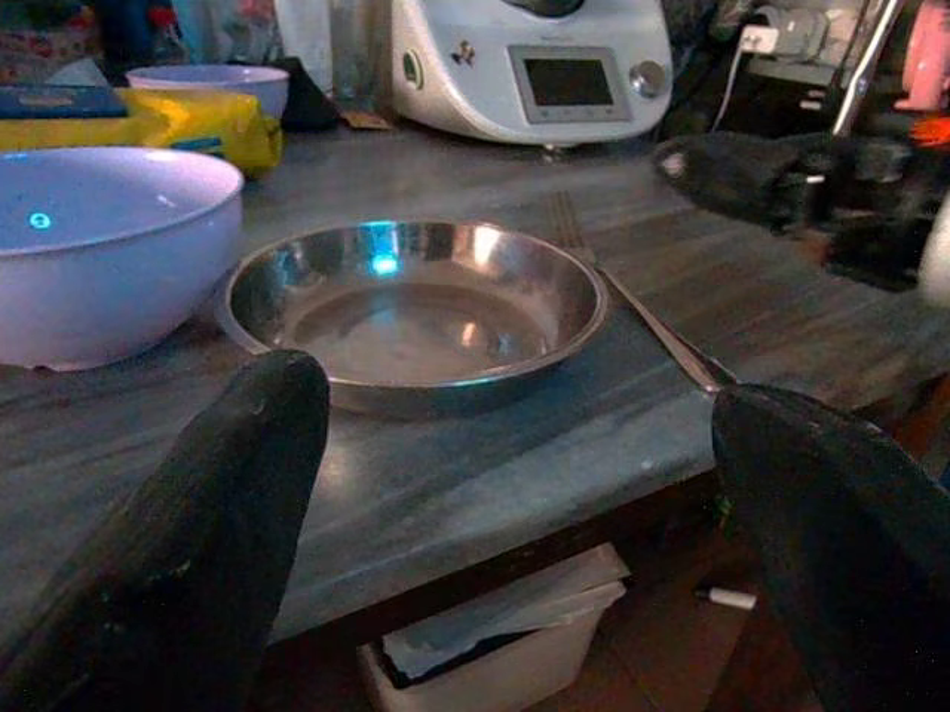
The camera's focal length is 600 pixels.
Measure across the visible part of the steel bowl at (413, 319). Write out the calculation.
Real span ≈ 14.3 cm
Edges: (218, 314), (601, 324)
Span in pixels = √((601 - 218)² + (324 - 314)²) = 383 px
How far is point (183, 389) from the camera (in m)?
0.230
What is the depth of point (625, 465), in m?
0.211
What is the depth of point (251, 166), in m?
0.433
